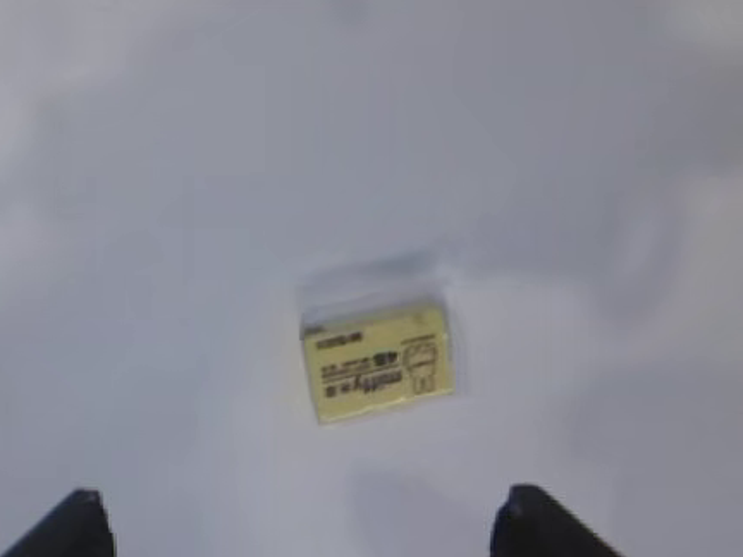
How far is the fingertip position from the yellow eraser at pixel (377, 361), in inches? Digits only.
2.9

